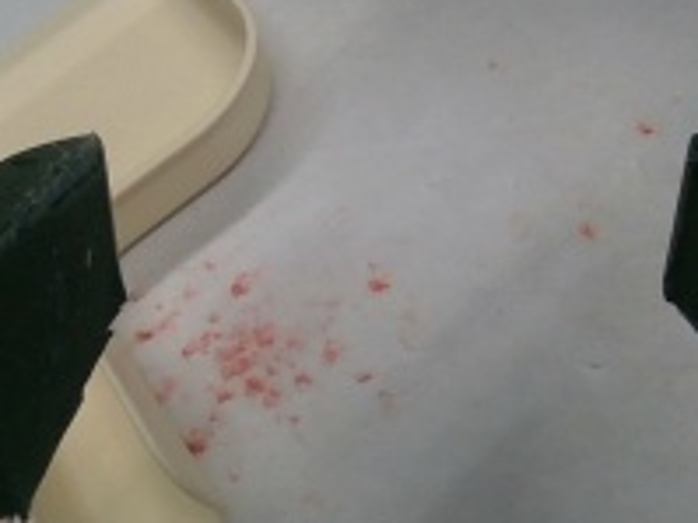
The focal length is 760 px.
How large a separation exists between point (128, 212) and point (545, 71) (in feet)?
0.346

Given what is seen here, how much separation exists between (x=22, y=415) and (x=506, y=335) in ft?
0.325

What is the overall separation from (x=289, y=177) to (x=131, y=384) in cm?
6.2

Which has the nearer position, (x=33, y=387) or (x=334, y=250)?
(x=33, y=387)

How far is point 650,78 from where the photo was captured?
17.4cm

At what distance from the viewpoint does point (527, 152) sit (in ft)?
0.568

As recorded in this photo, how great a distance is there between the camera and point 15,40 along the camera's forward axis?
0.807ft

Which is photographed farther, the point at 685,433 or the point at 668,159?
the point at 668,159

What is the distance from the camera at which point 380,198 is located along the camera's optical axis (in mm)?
178

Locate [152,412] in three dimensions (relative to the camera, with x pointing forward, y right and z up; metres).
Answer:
(0.155, -0.039, -0.030)

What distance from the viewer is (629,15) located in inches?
7.29

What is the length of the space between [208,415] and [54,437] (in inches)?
3.02

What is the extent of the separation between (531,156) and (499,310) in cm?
3.9

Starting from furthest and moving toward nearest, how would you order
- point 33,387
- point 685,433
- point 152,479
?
point 152,479 → point 685,433 → point 33,387

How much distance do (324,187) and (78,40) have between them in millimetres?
105

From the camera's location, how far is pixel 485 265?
0.532 feet

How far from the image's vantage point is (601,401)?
0.468ft

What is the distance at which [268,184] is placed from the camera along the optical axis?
0.188 m

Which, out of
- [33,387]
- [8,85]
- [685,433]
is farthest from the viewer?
[8,85]

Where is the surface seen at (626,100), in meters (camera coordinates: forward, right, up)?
(0.173, 0.064, 0.037)

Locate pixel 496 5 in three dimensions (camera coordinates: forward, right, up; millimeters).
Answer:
(198, 39, 68)

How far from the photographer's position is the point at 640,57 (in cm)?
17.8

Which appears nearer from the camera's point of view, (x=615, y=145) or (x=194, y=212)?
(x=615, y=145)
